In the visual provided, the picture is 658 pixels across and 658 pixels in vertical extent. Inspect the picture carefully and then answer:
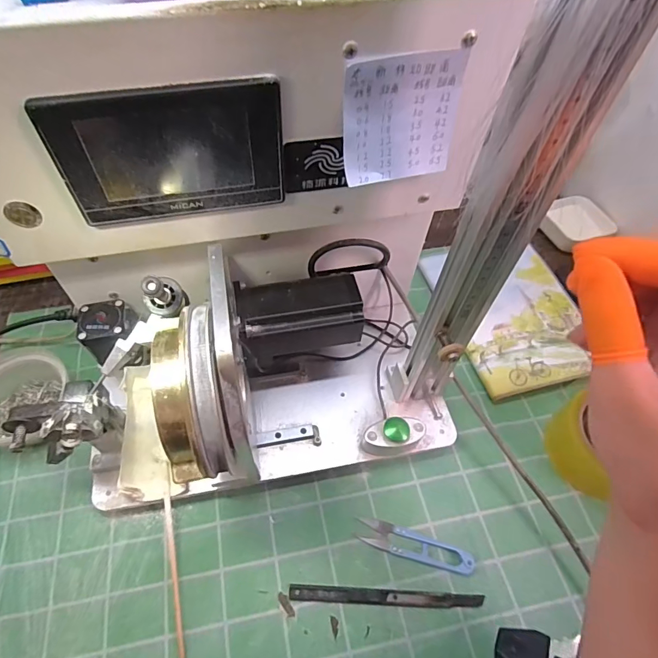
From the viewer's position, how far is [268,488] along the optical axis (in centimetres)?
41.4

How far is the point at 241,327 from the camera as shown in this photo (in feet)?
1.20

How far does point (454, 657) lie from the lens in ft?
1.16

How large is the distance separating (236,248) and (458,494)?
0.31 meters

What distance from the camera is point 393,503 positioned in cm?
41.2

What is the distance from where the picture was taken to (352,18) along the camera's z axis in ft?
0.75

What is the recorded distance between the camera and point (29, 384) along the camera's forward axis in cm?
45.2

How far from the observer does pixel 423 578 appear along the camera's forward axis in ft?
1.24

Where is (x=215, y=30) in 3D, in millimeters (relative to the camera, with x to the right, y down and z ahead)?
(-59, -154, 216)

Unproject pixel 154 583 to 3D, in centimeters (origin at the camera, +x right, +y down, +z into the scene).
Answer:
(-15.3, 22.1, 36.5)

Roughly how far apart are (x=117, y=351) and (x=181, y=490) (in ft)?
0.52

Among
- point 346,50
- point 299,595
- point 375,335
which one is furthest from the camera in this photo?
point 375,335

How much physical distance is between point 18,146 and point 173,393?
17.2 centimetres

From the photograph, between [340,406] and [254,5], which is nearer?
[254,5]

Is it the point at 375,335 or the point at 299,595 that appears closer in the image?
the point at 299,595

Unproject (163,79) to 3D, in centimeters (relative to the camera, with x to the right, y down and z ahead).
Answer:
(-9.3, -13.8, 23.0)

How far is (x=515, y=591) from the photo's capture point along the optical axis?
38.0 centimetres

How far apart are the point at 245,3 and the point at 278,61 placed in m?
0.03

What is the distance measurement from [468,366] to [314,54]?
0.36 meters

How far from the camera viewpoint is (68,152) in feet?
0.80

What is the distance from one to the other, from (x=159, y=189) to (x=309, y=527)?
315mm

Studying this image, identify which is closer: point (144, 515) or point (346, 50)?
point (346, 50)

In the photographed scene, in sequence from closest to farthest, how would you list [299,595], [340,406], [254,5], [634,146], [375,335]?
[254,5] → [299,595] → [340,406] → [375,335] → [634,146]
